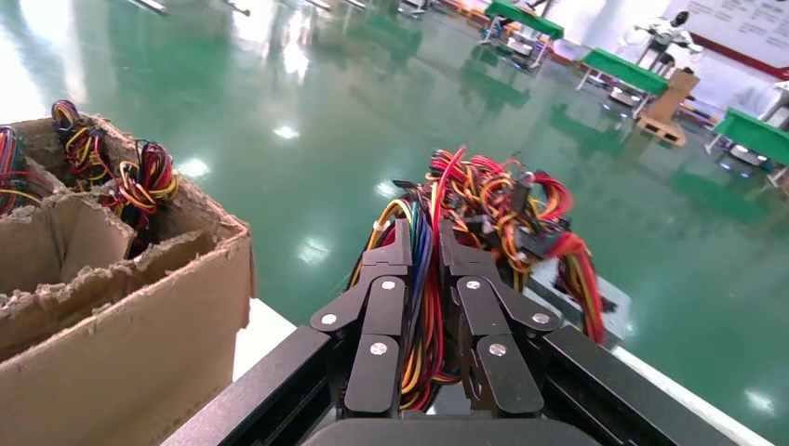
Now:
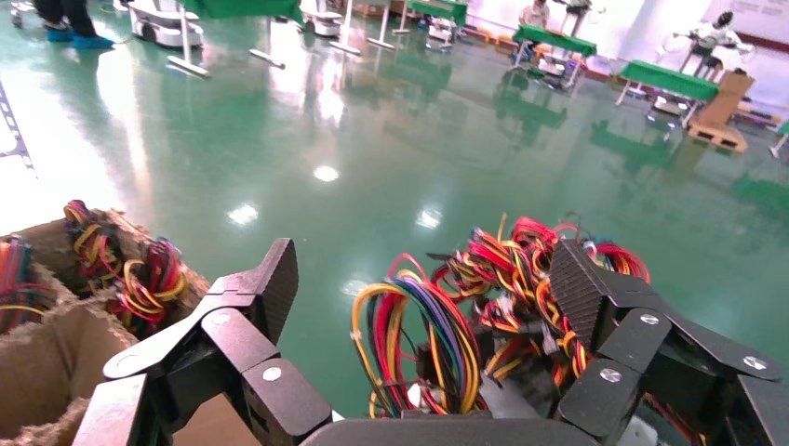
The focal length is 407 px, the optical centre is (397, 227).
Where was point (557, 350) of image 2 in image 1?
[492, 232]
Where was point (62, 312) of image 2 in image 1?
[59, 200]
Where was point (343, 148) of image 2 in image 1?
[307, 105]
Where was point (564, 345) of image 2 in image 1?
[498, 228]
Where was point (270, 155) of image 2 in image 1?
[232, 104]
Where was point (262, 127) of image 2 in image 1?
[225, 75]
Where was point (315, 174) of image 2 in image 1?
[276, 128]
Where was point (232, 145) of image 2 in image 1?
[191, 89]
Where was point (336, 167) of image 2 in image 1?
[298, 124]
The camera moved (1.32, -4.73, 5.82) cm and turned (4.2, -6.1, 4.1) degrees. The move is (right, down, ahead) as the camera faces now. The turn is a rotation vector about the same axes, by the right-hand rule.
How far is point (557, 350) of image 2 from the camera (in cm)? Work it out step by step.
Match in image 1: (492, 232)
Lens distortion: small
Without the rotation = (492, 232) rotated by (-4.2, 6.1, -4.1) degrees = (541, 254)
Shift in y = 254 - 350 = -96 px
Pixels from centre = 254 - 227 = 27 px
Depth = (focal length * move down - pixels from centre * move ahead) / shift = (407 * (-4.73) - 27 * 5.82) / (-96) = (-1925.11 - 157.14) / (-96) = -2082.25 / (-96) = 21.7 cm
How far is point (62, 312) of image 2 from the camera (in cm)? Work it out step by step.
Match in image 1: (59, 200)
Lens distortion: small
Without the rotation = (59, 200) rotated by (-4.2, 6.1, -4.1) degrees = (127, 252)
Shift in x = 127 - 62 = 65 px
Pixels from centre = 127 - 397 = -270 px
Depth = (focal length * move right - pixels from centre * move ahead) / shift = (407 * 1.32 - (-270) * 5.82) / 65 = (537.24 - (-1571.4)) / 65 = 2108.64 / 65 = 32.4 cm
